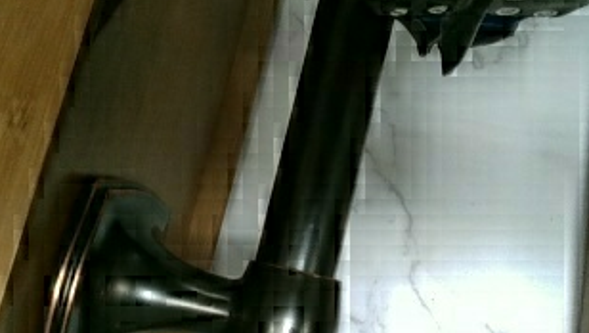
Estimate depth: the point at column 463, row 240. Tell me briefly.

Approximately 0.216 m.

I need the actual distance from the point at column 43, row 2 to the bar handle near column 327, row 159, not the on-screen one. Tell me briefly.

My estimate is 0.063 m.

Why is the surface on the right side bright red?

It isn't red; it's whitish with grey veins.

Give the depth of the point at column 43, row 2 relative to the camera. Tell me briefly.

Depth: 0.109 m.

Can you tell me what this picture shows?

A close-up of a dark, glossy metal bar on a flared mount, with wood-toned surfaces to the left, a pale marble-like surface with grey veins to the right, and part of a black gripper at the top edge.

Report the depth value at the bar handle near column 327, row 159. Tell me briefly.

Close to 0.129 m.

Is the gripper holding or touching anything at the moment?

Its black fingers are right by the dark bar at the top, but it's not clear whether they're touching it.

